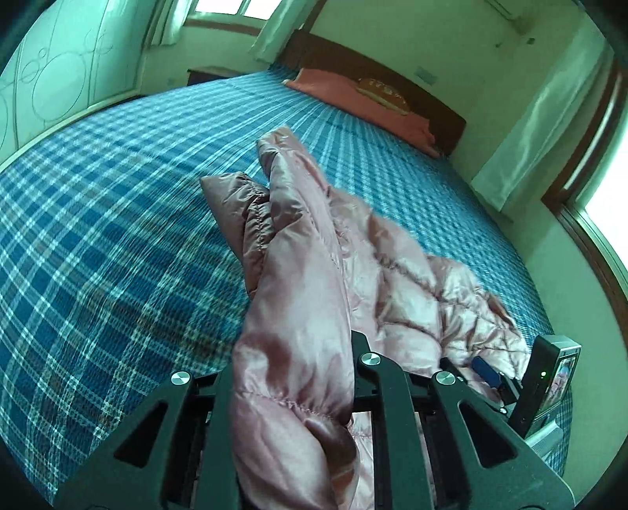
(1) I want to know how far pixel 367,155 is from the camera. In mm, please. Tell me briefly.
Solution: About 676 millimeters from the camera.
(2) So how much further back is pixel 302,91 than pixel 197,294, then (mm)? Tell me briefly.
Solution: Roughly 903 millimeters farther from the camera.
(3) Can you tell how far pixel 186,89 is from the camera (mm)? Tell me briefly.
Solution: About 532 millimeters.
